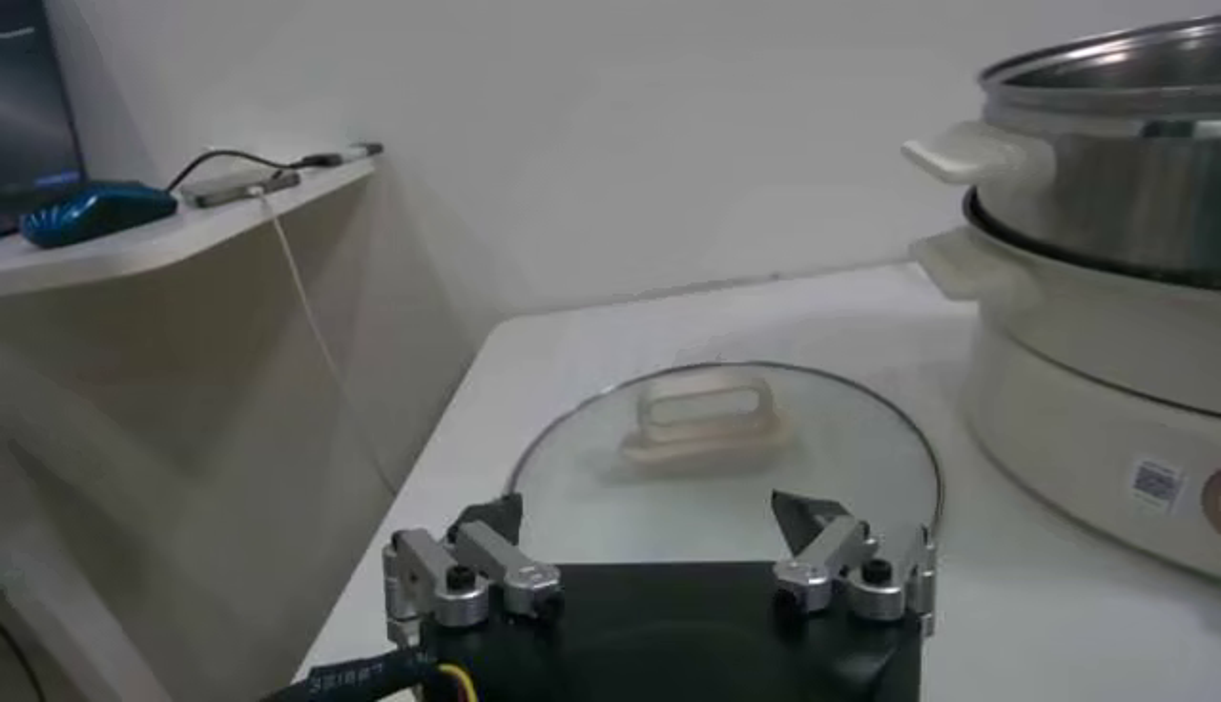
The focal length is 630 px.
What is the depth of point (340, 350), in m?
0.810
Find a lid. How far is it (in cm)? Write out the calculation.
Position in the image: (645, 479)
Edge pixels: (517, 465), (933, 458)
Size in pixels = sqrt((933 - 517)^2 + (465 - 458)^2) = 416 px
Physical size: about 28.7 cm
Distance = focal length * physical size / size in pixels = 630 * 28.7 / 416 = 43.5 cm
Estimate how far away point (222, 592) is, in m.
1.022
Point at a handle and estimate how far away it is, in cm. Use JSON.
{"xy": [977, 155], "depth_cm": 29.5}
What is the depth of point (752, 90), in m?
0.639
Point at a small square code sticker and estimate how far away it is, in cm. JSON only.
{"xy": [1155, 491], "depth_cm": 28.3}
